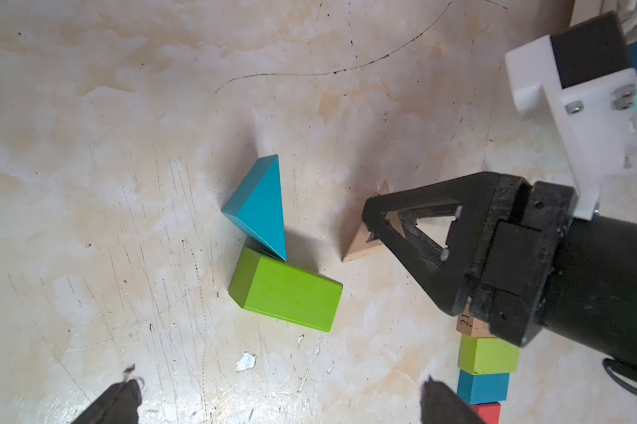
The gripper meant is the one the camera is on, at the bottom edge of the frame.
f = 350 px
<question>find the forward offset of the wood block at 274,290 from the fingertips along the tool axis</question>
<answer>approx. 3.6 in</answer>
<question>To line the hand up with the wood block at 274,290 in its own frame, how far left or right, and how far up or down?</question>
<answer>0.1 in to the right, then 1.5 in down</answer>
